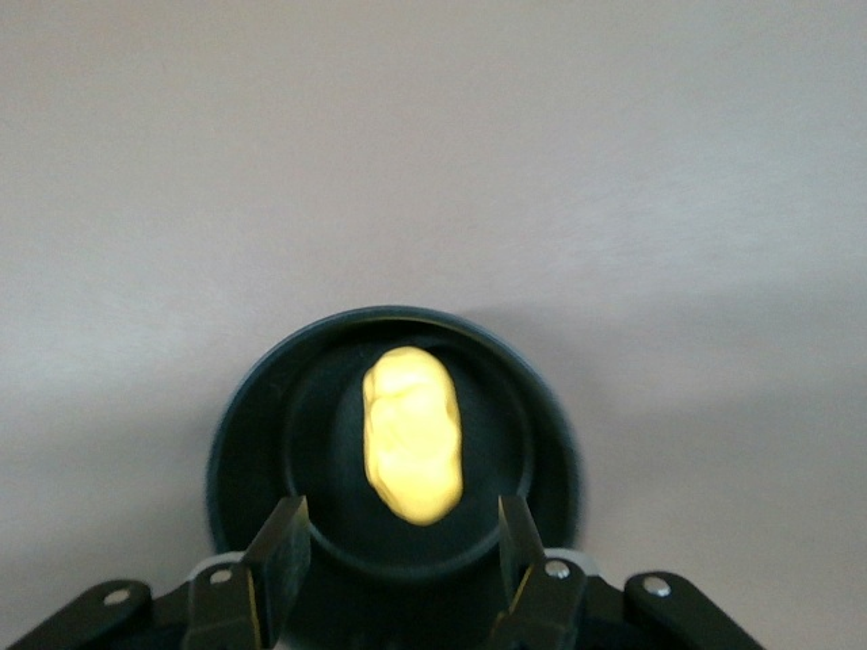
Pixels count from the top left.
Jaw opening for the yellow potato? Measure in inches. Tell me briefly. -> The yellow potato measures 2.0 inches across.
depth from camera for the yellow potato
Measure in inches. Tell me briefly. -> Measured from the camera, the yellow potato is 10.5 inches away.
How long is the yellow potato in reality? Measure in inches. Tell me briefly. -> Measured end to end, the yellow potato is approximately 3.6 inches.
